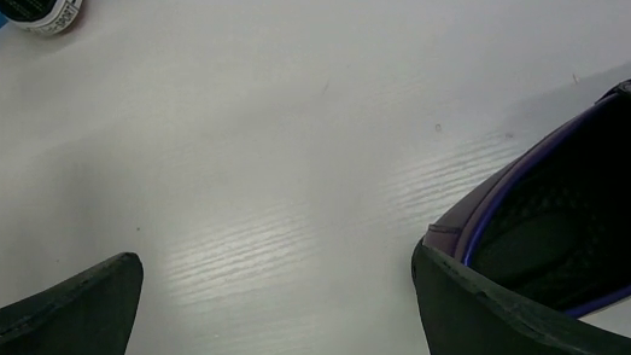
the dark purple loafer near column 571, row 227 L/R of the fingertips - Right.
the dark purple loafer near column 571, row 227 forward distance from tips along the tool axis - 7.7 cm.
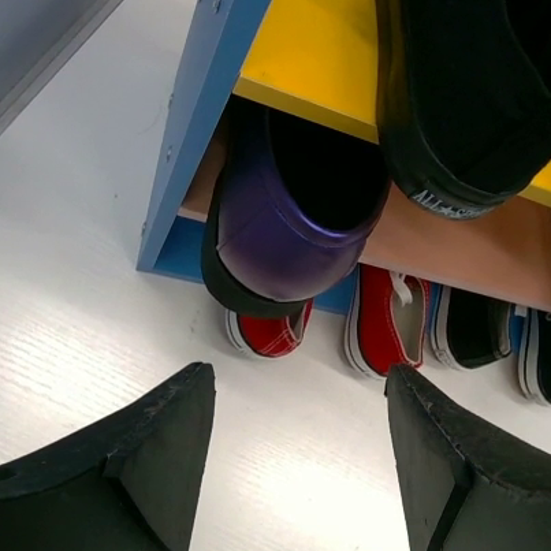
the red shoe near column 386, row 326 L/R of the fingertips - Right.
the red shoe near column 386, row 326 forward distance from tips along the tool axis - 19.5 cm.
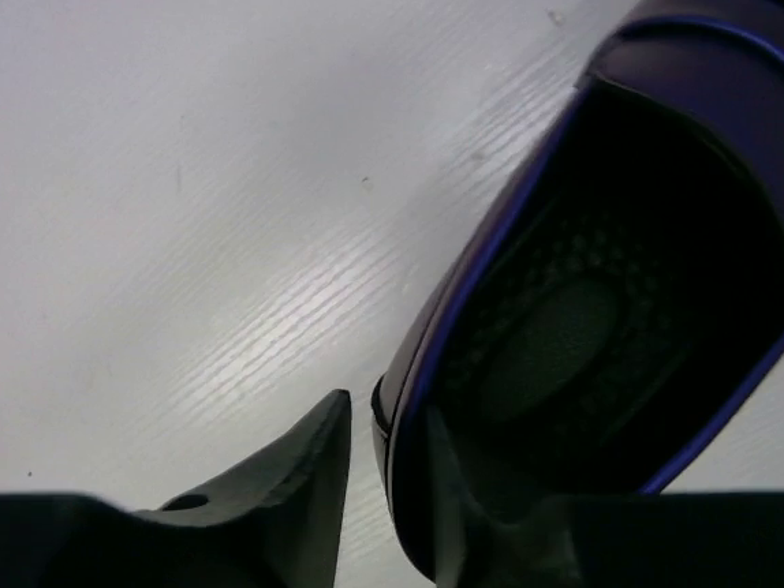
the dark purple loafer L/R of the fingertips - Right.
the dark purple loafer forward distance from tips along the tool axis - 5.0 cm.
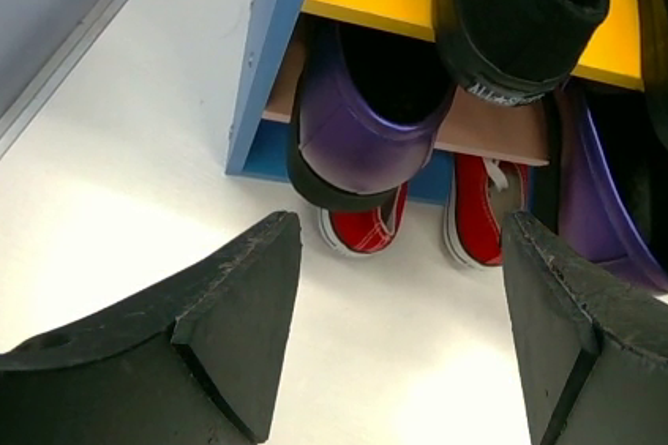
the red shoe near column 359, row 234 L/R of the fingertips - Left.
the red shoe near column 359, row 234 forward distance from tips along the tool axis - 16.4 cm.
